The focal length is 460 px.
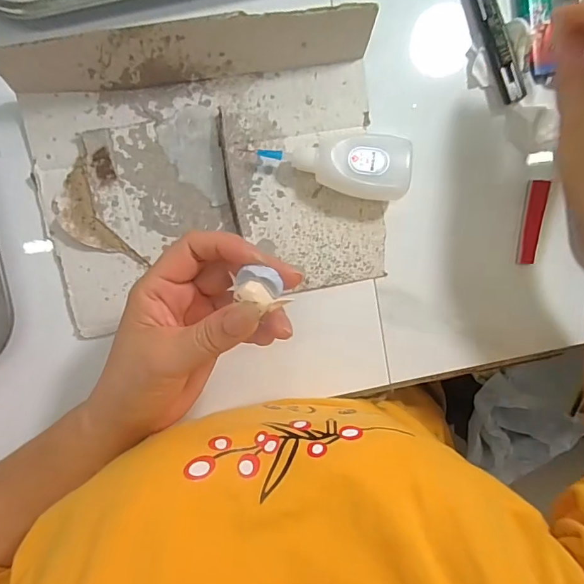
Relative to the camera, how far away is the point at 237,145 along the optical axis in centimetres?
32.9

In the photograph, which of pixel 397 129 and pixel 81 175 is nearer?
pixel 81 175

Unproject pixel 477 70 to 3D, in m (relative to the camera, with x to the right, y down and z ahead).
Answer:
(0.136, -0.162, 0.349)

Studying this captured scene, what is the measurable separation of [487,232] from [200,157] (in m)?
0.223

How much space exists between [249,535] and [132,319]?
0.125 metres

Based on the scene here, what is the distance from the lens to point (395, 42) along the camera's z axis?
35.2 cm

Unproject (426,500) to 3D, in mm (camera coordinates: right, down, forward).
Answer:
(63, 99, 213)

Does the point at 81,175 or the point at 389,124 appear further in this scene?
the point at 389,124

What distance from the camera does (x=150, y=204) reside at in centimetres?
31.9

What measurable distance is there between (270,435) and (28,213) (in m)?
0.224

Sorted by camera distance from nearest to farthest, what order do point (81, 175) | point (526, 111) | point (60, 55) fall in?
point (60, 55)
point (81, 175)
point (526, 111)

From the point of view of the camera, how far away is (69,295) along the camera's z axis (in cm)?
31.6

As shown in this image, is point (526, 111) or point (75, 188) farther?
point (526, 111)

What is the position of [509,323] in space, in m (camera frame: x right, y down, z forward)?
(0.173, 0.026, 0.369)

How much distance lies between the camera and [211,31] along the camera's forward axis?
0.928 feet

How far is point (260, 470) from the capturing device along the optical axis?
227 millimetres

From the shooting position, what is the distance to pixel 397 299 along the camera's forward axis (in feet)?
1.161

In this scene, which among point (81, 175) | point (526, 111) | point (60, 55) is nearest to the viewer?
point (60, 55)

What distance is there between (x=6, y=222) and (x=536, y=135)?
0.381 m

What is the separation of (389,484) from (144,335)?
0.145 metres

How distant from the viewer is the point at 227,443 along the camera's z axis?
23.4 cm

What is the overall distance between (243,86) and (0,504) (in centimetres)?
32.0

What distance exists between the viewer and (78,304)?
31.8 centimetres
